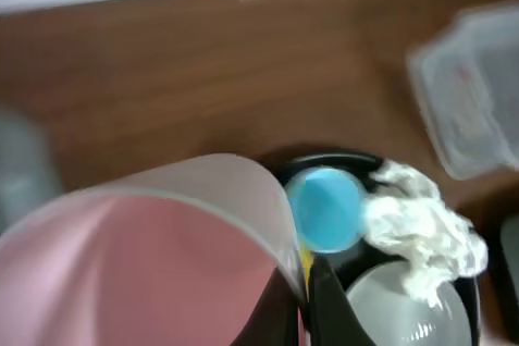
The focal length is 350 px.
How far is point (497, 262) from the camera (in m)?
0.455
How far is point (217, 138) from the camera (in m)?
0.390
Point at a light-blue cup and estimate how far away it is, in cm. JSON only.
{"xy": [325, 193], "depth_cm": 34.1}
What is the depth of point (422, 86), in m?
0.489
